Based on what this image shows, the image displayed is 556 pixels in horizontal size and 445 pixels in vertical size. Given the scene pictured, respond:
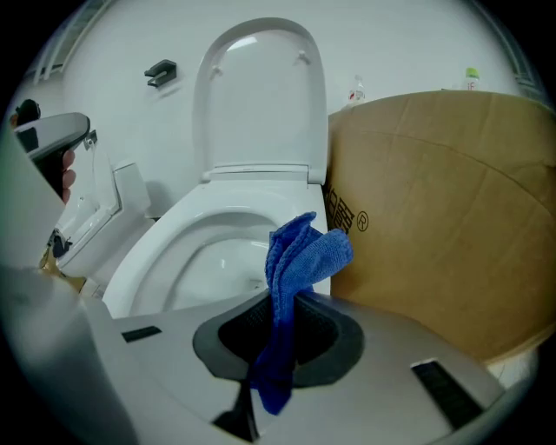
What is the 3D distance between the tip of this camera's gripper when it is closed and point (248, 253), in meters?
0.300

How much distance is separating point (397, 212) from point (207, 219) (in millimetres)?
359

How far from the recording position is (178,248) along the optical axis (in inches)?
10.02

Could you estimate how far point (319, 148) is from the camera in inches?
11.99

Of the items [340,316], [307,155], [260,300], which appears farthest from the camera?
[307,155]

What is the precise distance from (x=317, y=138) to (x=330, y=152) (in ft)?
0.168

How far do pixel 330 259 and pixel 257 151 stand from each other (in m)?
0.374

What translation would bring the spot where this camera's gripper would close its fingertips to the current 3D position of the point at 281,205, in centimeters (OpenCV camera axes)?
(1.1, -8.9, 17.0)

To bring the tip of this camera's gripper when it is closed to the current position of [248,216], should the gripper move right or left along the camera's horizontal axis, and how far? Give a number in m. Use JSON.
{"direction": "left", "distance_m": 0.067}

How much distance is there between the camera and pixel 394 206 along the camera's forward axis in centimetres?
12.6

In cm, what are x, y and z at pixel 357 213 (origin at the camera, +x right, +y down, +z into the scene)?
(13.6, -1.6, 20.9)

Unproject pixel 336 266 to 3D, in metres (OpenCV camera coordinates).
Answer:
(0.044, 0.034, 0.093)

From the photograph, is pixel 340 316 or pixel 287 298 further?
pixel 287 298

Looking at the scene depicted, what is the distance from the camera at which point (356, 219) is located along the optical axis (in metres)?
0.212

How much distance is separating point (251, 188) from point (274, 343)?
0.325 metres

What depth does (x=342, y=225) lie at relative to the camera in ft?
0.877

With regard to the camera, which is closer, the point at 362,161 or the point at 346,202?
the point at 362,161

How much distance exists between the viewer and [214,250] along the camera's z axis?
0.367 m

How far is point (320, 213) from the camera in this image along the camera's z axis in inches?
9.48

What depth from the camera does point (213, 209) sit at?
0.946 ft

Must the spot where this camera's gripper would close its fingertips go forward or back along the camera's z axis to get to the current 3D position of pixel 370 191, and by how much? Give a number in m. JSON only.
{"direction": "forward", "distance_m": 0.067}

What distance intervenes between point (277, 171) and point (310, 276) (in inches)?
12.33

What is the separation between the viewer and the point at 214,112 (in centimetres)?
31.3

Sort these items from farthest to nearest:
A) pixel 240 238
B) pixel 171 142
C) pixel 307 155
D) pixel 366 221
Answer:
pixel 171 142 → pixel 240 238 → pixel 307 155 → pixel 366 221

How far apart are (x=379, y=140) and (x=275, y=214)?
216 millimetres

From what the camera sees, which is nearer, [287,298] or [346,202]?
[287,298]

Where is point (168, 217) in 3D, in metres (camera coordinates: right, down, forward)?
(-0.264, -0.012, 0.257)
